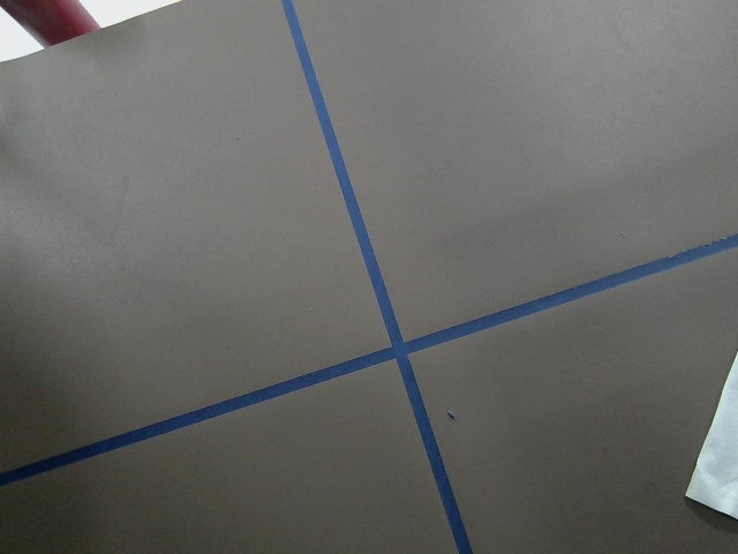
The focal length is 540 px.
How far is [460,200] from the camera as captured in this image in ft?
1.52

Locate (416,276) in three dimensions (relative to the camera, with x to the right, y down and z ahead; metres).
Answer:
(0.040, -0.003, 0.451)

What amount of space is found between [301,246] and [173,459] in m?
0.20

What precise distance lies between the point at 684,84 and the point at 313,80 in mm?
331

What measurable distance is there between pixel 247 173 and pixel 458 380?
26.0 centimetres

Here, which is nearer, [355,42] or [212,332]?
[212,332]

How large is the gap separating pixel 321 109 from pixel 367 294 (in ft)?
0.59

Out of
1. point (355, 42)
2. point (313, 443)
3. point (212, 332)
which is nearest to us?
point (313, 443)

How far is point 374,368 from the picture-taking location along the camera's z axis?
0.44 metres

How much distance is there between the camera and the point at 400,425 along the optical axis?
42.5 cm

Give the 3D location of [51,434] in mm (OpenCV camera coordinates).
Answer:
(-267, 129, 448)

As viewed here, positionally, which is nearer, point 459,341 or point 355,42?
point 459,341

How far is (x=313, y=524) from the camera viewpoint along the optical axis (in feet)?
1.35

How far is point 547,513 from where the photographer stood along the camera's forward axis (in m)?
0.40

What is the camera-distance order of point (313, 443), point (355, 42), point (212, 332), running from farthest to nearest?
point (355, 42) → point (212, 332) → point (313, 443)

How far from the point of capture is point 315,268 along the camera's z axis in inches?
18.13

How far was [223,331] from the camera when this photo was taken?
455 mm

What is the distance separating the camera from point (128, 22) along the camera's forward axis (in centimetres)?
53.6

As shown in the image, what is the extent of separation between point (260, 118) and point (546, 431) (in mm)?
367

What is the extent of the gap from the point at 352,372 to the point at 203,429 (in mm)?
130

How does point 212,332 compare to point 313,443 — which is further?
point 212,332

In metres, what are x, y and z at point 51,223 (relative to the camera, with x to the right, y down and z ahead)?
(-0.293, -0.052, 0.493)

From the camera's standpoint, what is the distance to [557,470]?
16.01 inches
